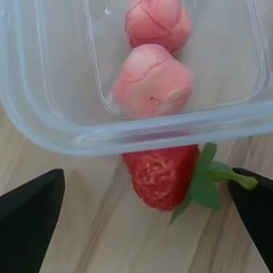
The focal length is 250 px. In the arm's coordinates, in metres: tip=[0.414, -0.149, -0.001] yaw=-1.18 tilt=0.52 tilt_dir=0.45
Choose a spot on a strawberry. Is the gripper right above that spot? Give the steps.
Strawberry: at (164, 176)
Spot straight below the gripper: (149, 181)
Offset right in the picture ~ 0.004 m
Offset up in the picture ~ 0.002 m
Picture right, in the arm's axes = (cos(yaw), sin(yaw)) = (cos(-1.18), sin(-1.18)) = (0.381, -0.925)
Picture up, in the arm's axes = (-sin(yaw), cos(yaw)) = (0.925, 0.381)
Move = offset right * picture right + offset up * picture up = 0.004 * (0.381, -0.925) + 0.002 * (0.925, 0.381) = (0.003, -0.003) m
Goal = tip + move = (0.414, -0.149) + (0.003, -0.003) = (0.417, -0.152) m
Length of the move = sqrt(0.003**2 + (-0.003)**2) = 0.004 m
Lined up (within 0.02 m)? 0.004 < 0.02, so yes
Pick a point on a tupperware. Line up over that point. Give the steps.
Tupperware: at (46, 124)
Spot straight below the gripper: (149, 181)
Offset right in the picture ~ -0.050 m
Offset up in the picture ~ 0.028 m
Picture right, in the arm's axes = (cos(yaw), sin(yaw)) = (cos(-1.18), sin(-1.18)) = (0.381, -0.925)
Picture up, in the arm's axes = (-sin(yaw), cos(yaw)) = (0.925, 0.381)
Move = offset right * picture right + offset up * picture up = -0.050 * (0.381, -0.925) + 0.028 * (0.925, 0.381) = (0.007, 0.057) m
Goal = tip + move = (0.414, -0.149) + (0.007, 0.057) = (0.421, -0.092) m
Length of the move = sqrt(0.007**2 + 0.057**2) = 0.057 m
Lined up before moving (within 0.02 m)? 0.057 >= 0.02, so no
